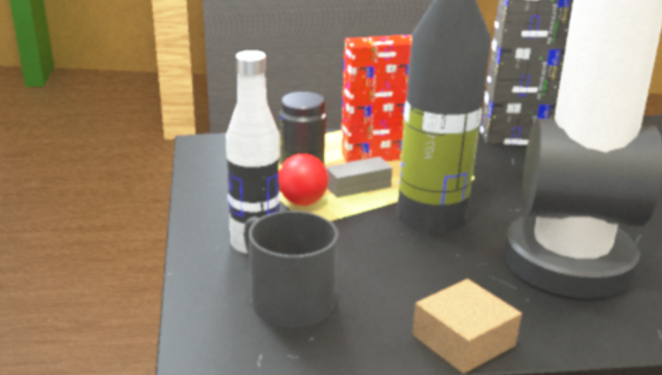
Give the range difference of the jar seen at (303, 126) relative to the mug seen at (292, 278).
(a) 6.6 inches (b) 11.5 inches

b

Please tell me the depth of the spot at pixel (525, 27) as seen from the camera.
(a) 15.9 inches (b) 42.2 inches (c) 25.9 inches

b

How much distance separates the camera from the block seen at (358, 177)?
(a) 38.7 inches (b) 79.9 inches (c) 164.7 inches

a

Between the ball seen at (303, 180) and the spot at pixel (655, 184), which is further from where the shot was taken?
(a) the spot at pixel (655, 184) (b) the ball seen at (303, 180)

b

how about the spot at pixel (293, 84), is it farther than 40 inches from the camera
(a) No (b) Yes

b

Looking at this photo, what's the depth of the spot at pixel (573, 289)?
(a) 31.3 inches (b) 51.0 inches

a

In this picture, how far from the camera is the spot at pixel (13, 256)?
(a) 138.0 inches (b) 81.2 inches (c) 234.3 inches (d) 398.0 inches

b

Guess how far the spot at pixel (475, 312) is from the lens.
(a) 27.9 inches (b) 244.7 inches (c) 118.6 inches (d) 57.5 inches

a

